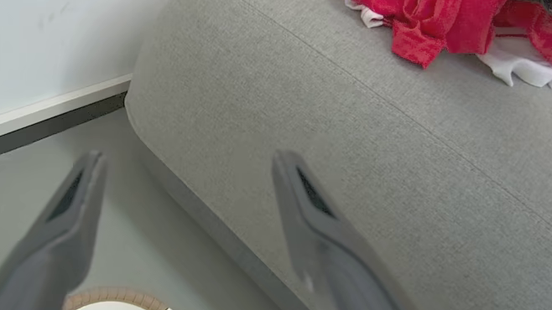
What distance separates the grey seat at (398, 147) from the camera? approx. 378 millimetres
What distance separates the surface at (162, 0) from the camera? approx. 599 millimetres
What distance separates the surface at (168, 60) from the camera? approx. 450 millimetres
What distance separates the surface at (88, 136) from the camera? approx. 612 millimetres
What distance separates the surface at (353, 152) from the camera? approx. 386 millimetres
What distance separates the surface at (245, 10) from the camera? approx. 413 millimetres
